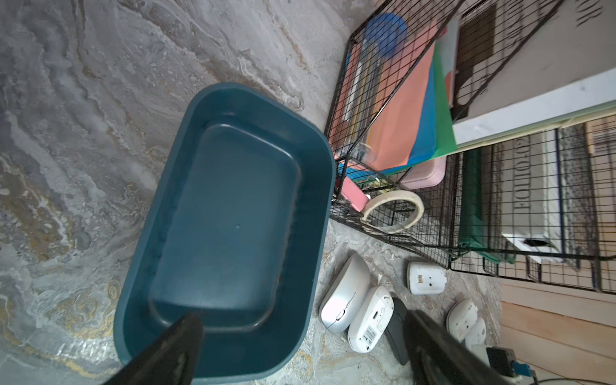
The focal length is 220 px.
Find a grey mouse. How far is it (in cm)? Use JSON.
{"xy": [345, 295], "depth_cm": 30.1}
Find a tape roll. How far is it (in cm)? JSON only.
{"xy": [401, 194], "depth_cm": 29.4}
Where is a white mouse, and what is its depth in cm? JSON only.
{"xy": [371, 321], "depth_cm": 31.2}
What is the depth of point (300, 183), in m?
0.296
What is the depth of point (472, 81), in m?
0.259
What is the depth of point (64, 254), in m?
0.182
